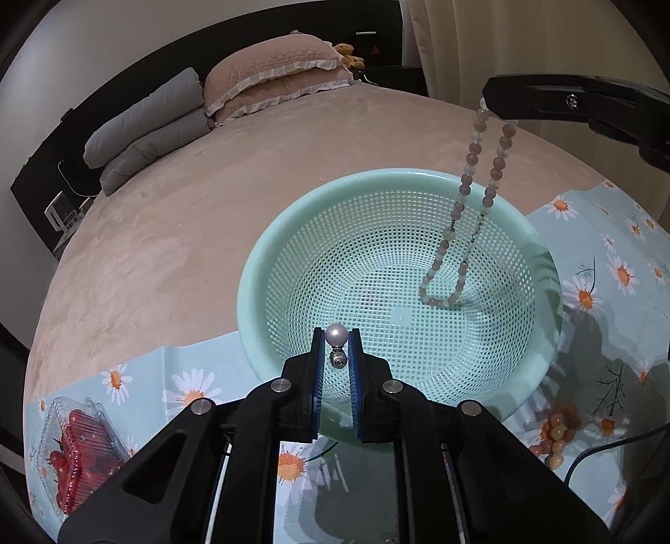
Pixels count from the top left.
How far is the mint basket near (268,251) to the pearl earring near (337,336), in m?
0.090 m

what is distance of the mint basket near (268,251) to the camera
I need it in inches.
7.1 in

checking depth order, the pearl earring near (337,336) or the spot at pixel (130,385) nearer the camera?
The pearl earring near (337,336)

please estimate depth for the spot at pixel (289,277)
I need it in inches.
7.9 in

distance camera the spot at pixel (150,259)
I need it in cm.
33.2 cm

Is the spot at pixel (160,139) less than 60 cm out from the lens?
No

